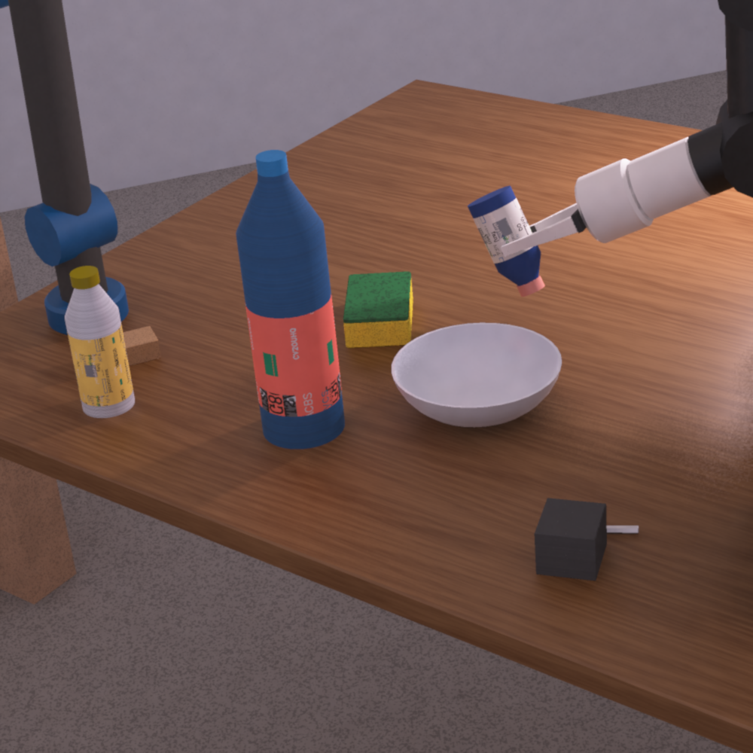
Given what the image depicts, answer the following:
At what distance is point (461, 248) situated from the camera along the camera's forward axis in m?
2.121

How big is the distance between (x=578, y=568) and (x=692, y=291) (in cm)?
57.5

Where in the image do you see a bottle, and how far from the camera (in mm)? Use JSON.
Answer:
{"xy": [289, 311], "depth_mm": 1657}

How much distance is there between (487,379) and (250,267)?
0.321 m

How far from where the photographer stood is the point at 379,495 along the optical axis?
1651mm

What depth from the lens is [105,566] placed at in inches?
124.95

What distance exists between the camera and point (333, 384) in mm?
1725

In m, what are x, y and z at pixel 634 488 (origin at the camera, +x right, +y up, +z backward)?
(0.252, -0.109, -1.626)

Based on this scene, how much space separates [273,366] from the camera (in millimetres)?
1693

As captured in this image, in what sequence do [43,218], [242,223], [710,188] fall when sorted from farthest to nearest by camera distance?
[43,218]
[710,188]
[242,223]

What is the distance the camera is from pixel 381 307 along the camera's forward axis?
1914 millimetres

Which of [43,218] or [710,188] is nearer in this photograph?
[710,188]

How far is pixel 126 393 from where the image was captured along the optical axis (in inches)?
71.97

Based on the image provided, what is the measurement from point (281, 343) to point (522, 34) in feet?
11.251

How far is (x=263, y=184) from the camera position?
5.320 ft

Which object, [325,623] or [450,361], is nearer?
[450,361]

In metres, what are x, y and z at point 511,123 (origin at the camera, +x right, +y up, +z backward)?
(0.201, 0.376, -2.474)

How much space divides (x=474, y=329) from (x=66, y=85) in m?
0.531
